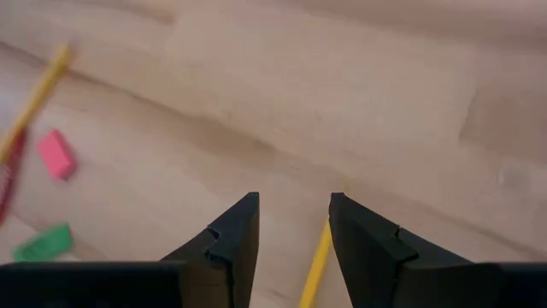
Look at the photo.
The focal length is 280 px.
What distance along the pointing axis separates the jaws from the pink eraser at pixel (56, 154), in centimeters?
12.6
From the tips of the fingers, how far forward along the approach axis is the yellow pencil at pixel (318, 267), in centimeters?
3.9
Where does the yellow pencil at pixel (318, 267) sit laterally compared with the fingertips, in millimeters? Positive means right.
19
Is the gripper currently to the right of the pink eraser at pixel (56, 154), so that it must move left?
yep
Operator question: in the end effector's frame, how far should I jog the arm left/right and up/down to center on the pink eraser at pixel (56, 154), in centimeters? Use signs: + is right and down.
[-19.6, 2.6]
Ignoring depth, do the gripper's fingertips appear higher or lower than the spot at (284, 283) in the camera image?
higher
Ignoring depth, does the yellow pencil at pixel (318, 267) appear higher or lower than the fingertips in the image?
lower
